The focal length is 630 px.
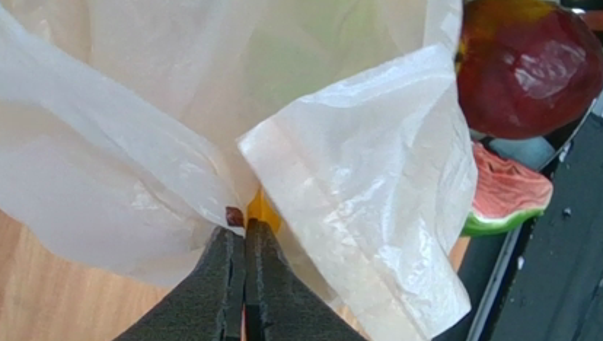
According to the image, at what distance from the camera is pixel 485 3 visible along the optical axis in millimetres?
311

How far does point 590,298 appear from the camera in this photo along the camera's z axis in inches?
16.97

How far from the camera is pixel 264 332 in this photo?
85 millimetres

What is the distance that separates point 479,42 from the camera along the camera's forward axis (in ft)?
0.99

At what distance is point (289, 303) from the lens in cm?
9.7

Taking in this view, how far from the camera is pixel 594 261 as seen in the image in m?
0.43

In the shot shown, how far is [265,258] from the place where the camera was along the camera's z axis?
120 mm

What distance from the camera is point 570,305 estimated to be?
428 millimetres
